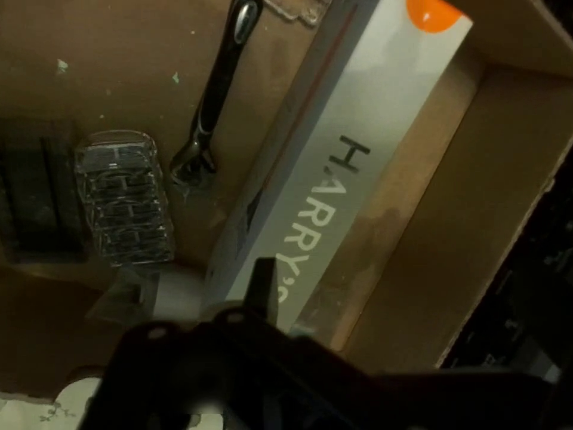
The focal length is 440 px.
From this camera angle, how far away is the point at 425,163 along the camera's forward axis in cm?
29.7

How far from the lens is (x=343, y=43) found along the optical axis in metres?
0.175

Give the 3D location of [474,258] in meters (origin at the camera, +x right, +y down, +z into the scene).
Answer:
(0.105, 0.025, 0.238)

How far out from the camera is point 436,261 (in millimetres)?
271

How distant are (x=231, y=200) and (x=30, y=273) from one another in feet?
0.476

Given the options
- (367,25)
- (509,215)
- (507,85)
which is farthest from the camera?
(507,85)

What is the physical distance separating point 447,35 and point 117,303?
24.8 cm

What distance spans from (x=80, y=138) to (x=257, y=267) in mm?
181

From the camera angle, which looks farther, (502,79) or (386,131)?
(502,79)

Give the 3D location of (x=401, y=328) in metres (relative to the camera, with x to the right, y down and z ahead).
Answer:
(0.076, 0.075, 0.284)

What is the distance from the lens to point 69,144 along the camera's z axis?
26.0cm

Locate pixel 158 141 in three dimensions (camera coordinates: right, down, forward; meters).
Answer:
(-0.079, -0.046, 0.279)

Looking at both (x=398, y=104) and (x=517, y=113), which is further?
(x=517, y=113)

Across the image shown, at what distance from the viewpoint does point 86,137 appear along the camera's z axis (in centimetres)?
27.2

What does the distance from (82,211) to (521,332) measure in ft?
0.847

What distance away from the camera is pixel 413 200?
1.008 ft

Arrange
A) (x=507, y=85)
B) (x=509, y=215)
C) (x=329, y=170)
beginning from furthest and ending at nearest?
(x=507, y=85)
(x=509, y=215)
(x=329, y=170)

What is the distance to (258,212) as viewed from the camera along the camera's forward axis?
0.199m

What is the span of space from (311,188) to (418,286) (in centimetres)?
14.1

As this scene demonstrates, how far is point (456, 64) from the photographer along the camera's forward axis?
10.70 inches

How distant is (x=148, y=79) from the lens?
0.264 m

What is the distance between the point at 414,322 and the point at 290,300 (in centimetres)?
11.2

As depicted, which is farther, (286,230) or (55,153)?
(55,153)
